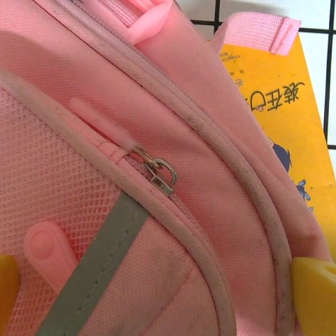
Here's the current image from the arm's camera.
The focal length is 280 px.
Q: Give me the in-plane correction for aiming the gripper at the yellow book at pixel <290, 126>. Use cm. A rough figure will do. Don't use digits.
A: right: eleven centimetres / up: zero centimetres
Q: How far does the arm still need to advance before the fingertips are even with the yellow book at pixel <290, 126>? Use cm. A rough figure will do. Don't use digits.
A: fifteen centimetres
